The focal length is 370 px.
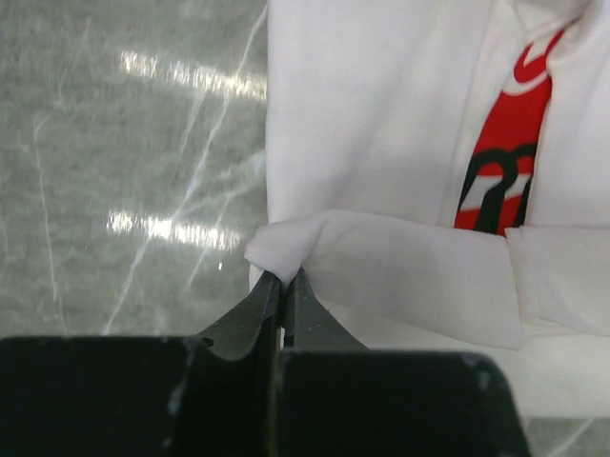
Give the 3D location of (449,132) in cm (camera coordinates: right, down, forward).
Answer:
(7.4, -5.0, 18.8)

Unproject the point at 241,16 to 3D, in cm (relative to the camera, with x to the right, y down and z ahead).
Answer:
(-2.9, -10.1, 17.4)

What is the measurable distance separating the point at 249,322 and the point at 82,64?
164mm

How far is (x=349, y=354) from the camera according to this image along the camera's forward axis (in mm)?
33

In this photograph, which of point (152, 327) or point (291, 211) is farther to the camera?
point (152, 327)

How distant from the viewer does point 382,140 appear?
18.7cm

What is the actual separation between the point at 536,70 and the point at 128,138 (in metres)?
0.205

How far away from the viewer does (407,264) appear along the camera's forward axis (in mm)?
157

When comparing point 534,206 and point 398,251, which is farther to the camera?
point 534,206

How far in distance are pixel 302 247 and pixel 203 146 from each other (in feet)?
0.275

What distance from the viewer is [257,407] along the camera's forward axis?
2.35 inches

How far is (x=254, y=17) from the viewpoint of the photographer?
175 millimetres

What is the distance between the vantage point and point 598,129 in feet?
0.619

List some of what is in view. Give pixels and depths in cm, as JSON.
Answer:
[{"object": "white logo t-shirt", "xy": [372, 114], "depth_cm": 18.3}]

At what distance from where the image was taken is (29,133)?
7.25 inches

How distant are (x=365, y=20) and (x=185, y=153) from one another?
0.108m

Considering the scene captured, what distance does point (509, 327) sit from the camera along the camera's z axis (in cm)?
15.5

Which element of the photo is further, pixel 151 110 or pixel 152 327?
pixel 152 327
